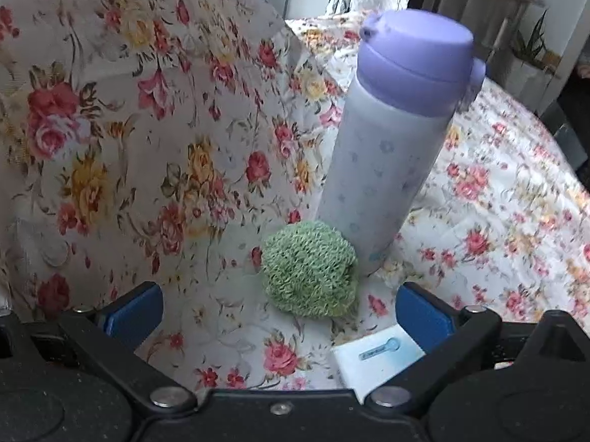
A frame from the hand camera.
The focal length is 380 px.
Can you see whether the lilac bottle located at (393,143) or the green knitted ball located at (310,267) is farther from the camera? green knitted ball
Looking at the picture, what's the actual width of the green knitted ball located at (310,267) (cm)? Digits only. 5.8
